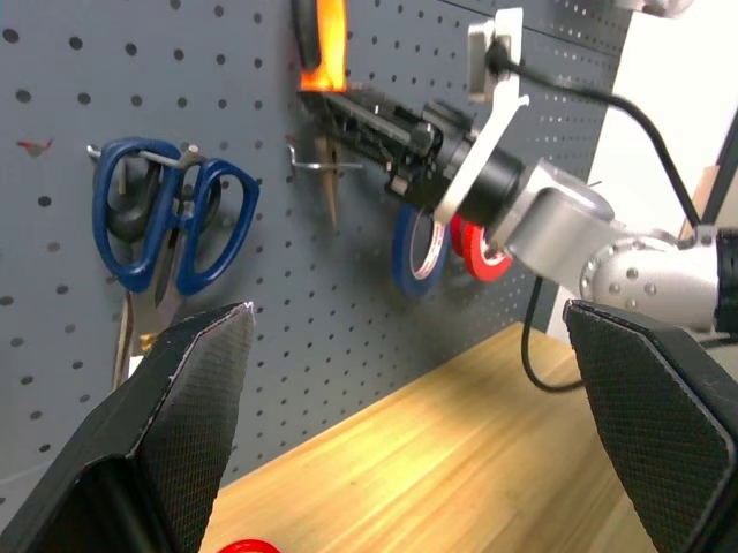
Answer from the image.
Prompt: What's the straight distance from the spot at pixel 640,302 over to the spot at pixel 284,110 in cm? Format: JSON
Response: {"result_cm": 23.7}

Prompt: Quick one: the spot at pixel 421,69 or the spot at pixel 640,302, which is farther out from the camera? Format: JSON
Response: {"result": "spot at pixel 421,69"}

Prompt: Compute the depth of the spot at pixel 284,110 in camera coordinates. I need it in cm. Format: JSON
Response: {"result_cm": 28.5}

Prompt: Who's farther from the camera here, the spot at pixel 424,471 or the spot at pixel 227,510? Format: JSON
Response: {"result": "spot at pixel 424,471"}

Prompt: depth from camera for the spot at pixel 592,499
I need it in cm. Format: JSON
Response: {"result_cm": 41.5}

Prompt: How distant is the spot at pixel 316,498 from the spot at pixel 421,69 in cm? Format: JSON
Response: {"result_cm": 36.4}

